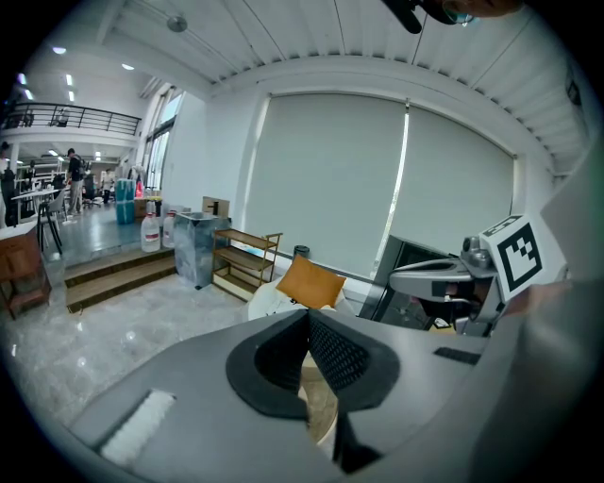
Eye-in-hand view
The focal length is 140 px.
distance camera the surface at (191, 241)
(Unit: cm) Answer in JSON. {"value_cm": 123.8}
